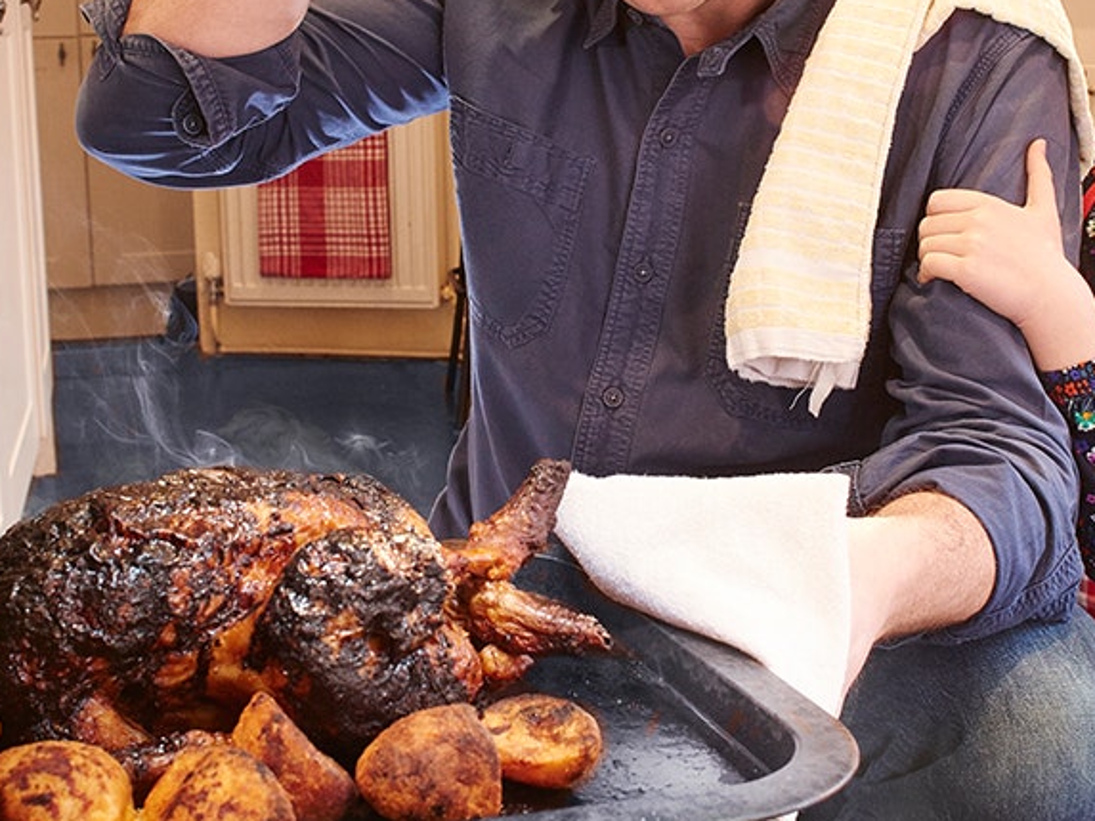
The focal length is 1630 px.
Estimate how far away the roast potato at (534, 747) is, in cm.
56.3
